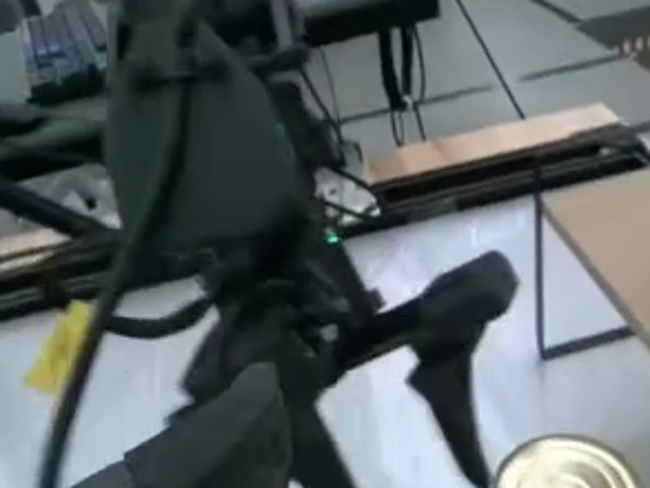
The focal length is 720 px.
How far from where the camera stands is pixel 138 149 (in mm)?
247

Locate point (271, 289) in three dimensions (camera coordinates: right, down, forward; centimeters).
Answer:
(-1.9, 1.8, 28.2)

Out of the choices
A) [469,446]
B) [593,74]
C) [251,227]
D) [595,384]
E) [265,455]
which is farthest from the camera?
[593,74]

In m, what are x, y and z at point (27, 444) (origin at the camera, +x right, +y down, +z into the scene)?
(-0.232, 0.160, 0.593)

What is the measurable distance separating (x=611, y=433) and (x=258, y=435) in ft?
1.451

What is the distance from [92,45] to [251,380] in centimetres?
117.4

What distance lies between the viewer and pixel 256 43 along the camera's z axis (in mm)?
315

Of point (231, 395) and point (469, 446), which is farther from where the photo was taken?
point (469, 446)

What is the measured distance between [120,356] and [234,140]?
0.463 meters

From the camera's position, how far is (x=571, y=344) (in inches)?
21.59

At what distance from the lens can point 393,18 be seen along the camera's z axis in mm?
1028

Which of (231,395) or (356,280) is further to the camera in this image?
(356,280)

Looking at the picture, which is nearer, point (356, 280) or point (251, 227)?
point (251, 227)

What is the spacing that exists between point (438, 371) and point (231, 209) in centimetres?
11.5

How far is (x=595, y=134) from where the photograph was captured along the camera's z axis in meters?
0.808

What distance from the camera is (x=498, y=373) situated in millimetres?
544

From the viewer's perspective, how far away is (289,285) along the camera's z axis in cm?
28.5

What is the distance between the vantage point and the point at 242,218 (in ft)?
0.807

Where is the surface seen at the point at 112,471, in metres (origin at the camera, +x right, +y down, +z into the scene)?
(-0.021, 0.023, 0.075)

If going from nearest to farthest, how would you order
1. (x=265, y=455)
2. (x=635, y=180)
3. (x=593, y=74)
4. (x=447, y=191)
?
1. (x=265, y=455)
2. (x=635, y=180)
3. (x=447, y=191)
4. (x=593, y=74)

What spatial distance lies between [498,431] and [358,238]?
0.298m

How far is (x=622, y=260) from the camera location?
392 mm

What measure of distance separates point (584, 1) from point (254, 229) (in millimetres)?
4329
